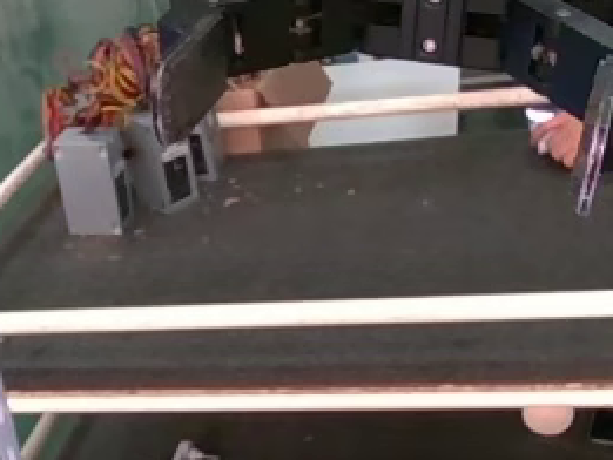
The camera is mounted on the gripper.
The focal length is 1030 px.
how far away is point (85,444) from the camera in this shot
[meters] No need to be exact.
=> 1.57 m.
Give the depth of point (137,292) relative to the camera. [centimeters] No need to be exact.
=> 136 cm.
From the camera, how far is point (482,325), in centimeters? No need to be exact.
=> 117 cm.
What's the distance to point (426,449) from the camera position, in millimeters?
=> 1577 mm.
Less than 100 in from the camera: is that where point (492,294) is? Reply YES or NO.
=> YES.
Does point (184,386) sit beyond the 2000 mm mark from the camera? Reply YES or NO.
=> NO.
